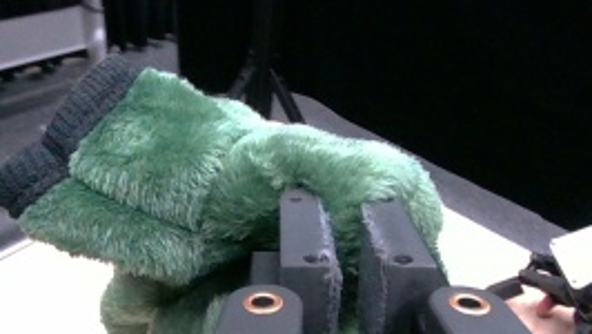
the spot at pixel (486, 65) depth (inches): 52
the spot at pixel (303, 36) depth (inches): 67
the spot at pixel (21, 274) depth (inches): 18
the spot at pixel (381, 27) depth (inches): 59
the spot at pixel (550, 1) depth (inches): 45
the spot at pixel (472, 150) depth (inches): 57
